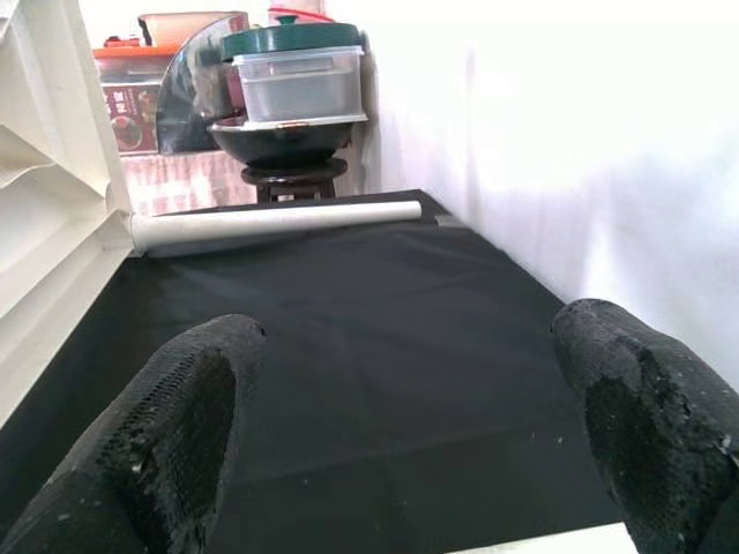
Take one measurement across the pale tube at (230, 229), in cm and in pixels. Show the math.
Physical span ≈ 37.2 cm
Opposite edges: (132, 234), (409, 220)
Span in pixels = √((409 − 132)² + (234 − 220)²) = 277 px
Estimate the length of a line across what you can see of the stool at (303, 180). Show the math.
Physical span ≈ 21.1 cm
Opposite edges: (250, 184), (334, 178)
Span in pixels = √((334 − 250)² + (184 − 178)²) = 84 px
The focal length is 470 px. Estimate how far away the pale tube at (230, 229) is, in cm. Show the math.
Depth = focal length × physical span / span in pixels = 470 × 37.2 / 277 = 63.1 cm
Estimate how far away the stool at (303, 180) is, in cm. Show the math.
Depth = focal length × physical span / span in pixels = 470 × 21.1 / 84 = 118.1 cm
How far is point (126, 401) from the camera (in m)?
0.064
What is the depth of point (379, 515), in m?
0.237
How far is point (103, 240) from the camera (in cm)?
55.5
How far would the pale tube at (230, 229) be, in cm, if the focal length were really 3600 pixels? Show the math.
Depth = focal length × physical span / span in pixels = 3600 × 37.2 / 277 = 483.5 cm
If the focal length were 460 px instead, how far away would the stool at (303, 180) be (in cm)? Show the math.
Depth = focal length × physical span / span in pixels = 460 × 21.1 / 84 = 115.5 cm
